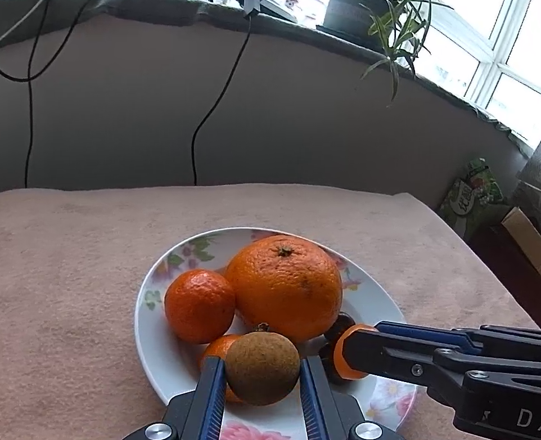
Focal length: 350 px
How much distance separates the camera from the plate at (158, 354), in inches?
6.2 inches.

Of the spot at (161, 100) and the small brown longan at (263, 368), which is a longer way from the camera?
The spot at (161, 100).

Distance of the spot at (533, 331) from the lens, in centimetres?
13.6 centimetres.

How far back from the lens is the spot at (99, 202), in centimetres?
28.8 centimetres.

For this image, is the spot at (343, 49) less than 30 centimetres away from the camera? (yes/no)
No.

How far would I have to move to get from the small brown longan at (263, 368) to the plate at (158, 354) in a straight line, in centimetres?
8.0 centimetres.

